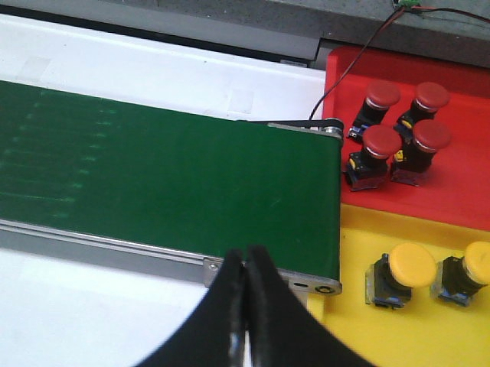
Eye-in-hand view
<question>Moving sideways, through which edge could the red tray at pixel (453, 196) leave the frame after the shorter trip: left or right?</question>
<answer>right</answer>
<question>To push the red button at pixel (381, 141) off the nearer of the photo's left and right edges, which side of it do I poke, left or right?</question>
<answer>left</answer>
